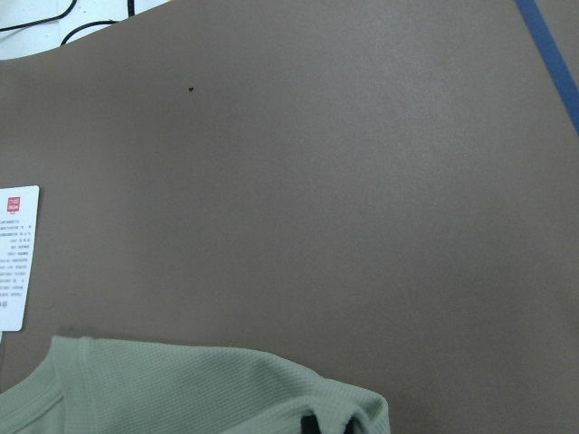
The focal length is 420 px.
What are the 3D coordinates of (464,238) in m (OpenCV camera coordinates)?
(0.095, 0.012, 0.229)

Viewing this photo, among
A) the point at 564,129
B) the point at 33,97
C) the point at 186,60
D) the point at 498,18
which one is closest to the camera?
the point at 564,129

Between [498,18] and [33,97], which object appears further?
[33,97]

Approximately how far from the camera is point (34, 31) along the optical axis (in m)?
0.477

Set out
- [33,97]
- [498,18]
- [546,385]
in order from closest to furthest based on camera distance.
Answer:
[546,385], [498,18], [33,97]

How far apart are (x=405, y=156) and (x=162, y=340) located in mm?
182

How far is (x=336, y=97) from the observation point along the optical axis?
0.266 meters

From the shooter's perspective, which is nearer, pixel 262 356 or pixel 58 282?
pixel 262 356

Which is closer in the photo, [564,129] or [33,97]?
[564,129]

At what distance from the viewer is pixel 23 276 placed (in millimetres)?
284

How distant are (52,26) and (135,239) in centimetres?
34.9

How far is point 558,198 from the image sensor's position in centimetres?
22.3

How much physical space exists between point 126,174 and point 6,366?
0.480 ft

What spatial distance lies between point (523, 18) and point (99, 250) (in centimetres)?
30.2

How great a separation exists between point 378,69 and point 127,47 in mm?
187

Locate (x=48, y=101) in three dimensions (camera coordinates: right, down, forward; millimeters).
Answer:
(-183, -86, 316)

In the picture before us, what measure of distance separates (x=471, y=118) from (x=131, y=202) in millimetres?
220

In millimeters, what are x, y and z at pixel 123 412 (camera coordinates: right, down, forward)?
(-98, 116, 244)

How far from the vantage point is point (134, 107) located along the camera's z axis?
29.8 centimetres

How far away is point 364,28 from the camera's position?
0.895 ft

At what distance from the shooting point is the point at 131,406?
9.62 inches

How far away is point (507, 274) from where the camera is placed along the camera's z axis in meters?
0.220

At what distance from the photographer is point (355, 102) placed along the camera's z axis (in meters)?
0.262
